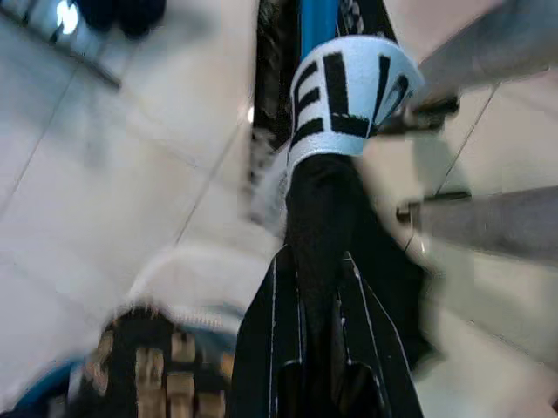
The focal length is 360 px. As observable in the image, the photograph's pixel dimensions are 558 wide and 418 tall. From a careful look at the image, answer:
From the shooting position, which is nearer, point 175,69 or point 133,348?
point 133,348

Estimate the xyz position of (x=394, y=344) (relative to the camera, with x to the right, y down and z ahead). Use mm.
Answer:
(22, 27, 70)

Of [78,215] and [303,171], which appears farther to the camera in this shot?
[78,215]

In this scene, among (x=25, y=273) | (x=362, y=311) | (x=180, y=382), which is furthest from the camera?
(x=25, y=273)

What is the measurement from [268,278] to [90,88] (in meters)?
1.10

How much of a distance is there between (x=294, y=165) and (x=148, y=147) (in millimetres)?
951

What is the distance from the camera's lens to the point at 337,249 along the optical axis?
85 mm

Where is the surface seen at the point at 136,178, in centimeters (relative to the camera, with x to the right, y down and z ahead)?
(-39.9, -7.9, 96.7)

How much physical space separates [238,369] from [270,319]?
0.038ft

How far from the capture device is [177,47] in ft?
3.17

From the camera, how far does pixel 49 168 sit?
0.98 m

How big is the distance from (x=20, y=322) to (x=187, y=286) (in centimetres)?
71.3

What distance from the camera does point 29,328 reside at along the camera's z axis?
3.182ft

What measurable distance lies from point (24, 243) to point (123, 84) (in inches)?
20.49

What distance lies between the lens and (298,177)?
9.9cm

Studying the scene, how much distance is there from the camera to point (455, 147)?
3.032 feet

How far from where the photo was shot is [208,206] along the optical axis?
37.28 inches

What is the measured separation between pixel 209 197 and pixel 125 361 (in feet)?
2.21

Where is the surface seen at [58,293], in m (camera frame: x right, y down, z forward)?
(-0.617, 0.237, 0.969)

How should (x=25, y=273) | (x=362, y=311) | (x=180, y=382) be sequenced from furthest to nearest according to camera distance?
(x=25, y=273)
(x=180, y=382)
(x=362, y=311)

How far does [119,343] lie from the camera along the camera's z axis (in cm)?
30.8

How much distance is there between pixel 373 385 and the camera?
6.3cm
